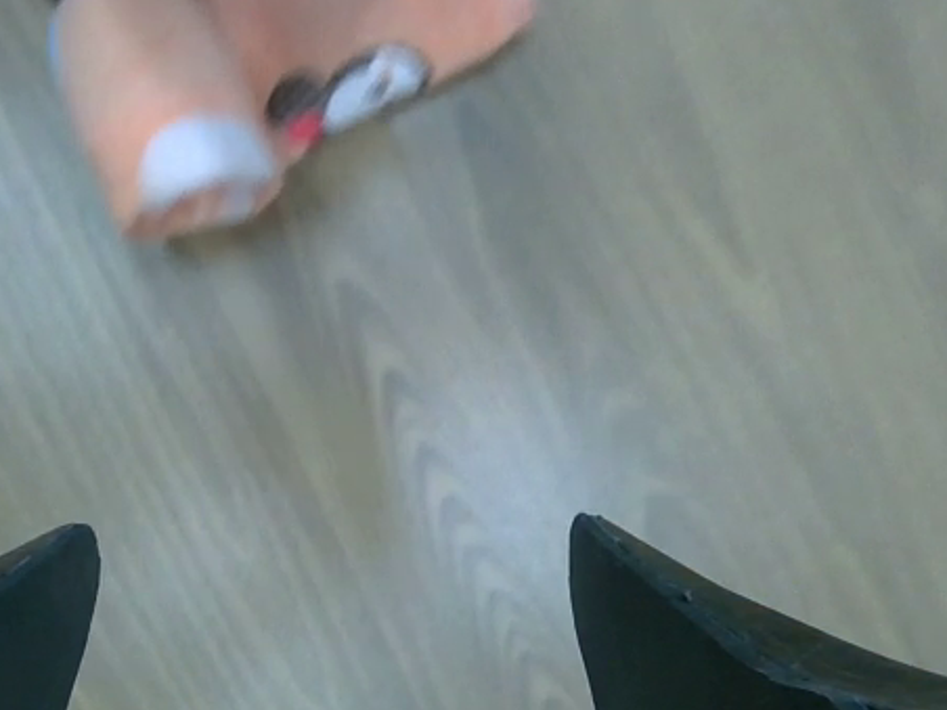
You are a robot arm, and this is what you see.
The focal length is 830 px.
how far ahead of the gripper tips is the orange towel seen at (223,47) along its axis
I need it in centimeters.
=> ~18.3 centimeters
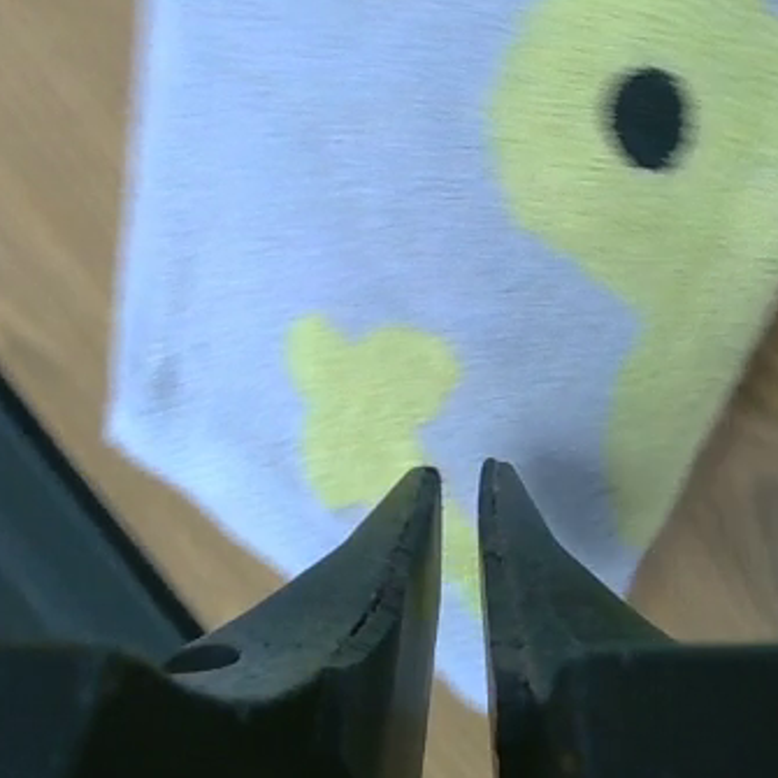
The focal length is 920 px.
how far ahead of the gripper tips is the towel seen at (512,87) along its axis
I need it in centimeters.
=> ~5.0 centimeters
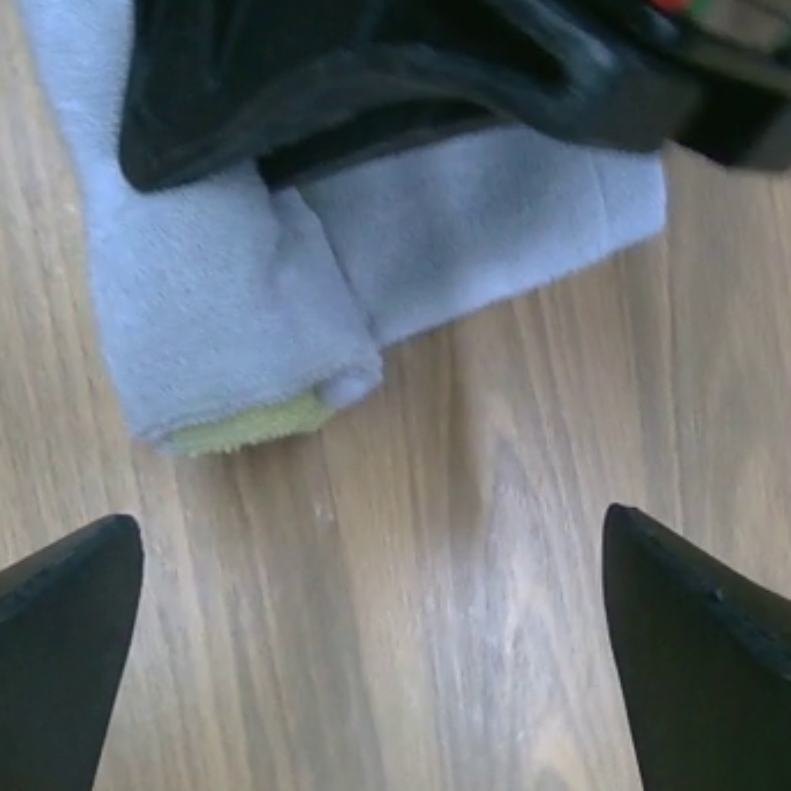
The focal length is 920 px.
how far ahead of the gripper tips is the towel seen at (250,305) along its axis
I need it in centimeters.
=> ~4.9 centimeters
